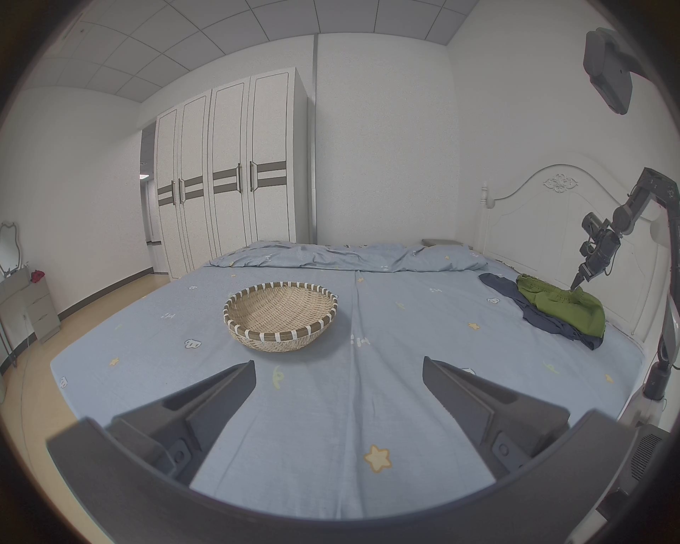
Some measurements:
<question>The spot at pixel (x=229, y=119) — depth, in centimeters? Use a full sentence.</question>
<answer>The spot at pixel (x=229, y=119) has a depth from the camera of 109.6 centimeters.</answer>
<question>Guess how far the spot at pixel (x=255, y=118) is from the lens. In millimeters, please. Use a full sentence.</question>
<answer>The range from the camera to the spot at pixel (x=255, y=118) is 1104 millimeters.</answer>
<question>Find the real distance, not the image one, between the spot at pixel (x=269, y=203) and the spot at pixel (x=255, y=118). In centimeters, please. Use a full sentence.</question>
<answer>The segment joining the spot at pixel (x=269, y=203) and the spot at pixel (x=255, y=118) has a length of 72.2 centimeters.</answer>
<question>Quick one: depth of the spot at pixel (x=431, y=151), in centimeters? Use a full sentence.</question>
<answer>Relative to the camera, the spot at pixel (x=431, y=151) sits at a depth of 156.9 centimeters.</answer>
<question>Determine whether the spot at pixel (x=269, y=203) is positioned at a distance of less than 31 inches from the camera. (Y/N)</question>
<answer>N.</answer>
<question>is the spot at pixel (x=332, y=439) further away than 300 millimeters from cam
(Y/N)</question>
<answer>N.</answer>
